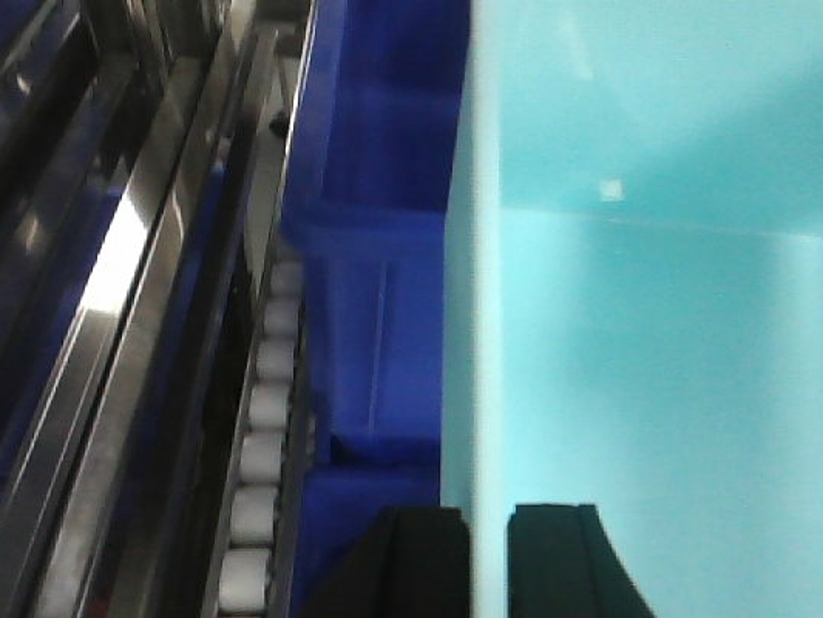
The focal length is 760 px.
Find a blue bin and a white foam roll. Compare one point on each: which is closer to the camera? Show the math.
Blue bin: pixel (375, 119), depth ≈ 74.1 cm
White foam roll: pixel (252, 510), depth ≈ 43.1 cm
Depths: 43.1 < 74.1
Closer: white foam roll
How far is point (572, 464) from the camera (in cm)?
21.6
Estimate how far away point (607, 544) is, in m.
0.099
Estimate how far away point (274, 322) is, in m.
0.537
